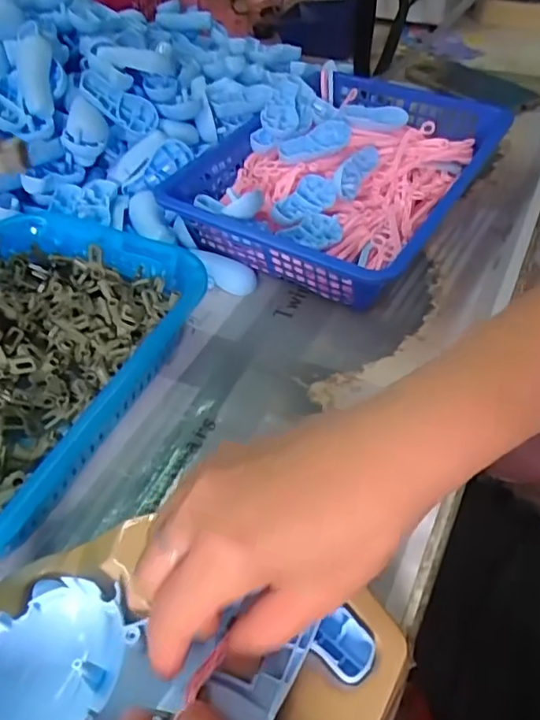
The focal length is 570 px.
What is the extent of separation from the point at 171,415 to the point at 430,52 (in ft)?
2.14

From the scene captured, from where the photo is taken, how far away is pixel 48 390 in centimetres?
37.2

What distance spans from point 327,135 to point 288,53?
0.658 ft

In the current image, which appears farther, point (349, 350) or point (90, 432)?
point (349, 350)

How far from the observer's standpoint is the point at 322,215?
0.48 m

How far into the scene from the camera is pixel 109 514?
1.102ft

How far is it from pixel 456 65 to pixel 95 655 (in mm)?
793

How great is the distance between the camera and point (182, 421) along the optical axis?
38.3 centimetres

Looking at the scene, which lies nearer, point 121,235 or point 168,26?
point 121,235

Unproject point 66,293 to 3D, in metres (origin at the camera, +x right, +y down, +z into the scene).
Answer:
(-0.144, -0.047, 0.403)

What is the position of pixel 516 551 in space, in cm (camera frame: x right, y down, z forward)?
(18.8, 14.6, 43.3)

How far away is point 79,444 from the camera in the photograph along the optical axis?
0.34m

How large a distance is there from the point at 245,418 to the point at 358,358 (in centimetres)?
9.6

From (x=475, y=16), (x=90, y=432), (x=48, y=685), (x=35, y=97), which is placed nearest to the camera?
(x=48, y=685)

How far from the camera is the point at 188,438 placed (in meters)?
0.37

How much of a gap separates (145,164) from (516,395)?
1.253 feet

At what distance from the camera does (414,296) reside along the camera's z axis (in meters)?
0.46

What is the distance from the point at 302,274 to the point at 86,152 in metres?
0.21

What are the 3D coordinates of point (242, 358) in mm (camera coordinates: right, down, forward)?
(-20, -1, 413)

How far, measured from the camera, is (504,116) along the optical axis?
0.53m

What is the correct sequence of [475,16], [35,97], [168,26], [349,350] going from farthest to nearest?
[475,16] > [168,26] > [35,97] > [349,350]

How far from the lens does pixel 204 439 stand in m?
0.37

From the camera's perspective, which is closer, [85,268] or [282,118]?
[85,268]
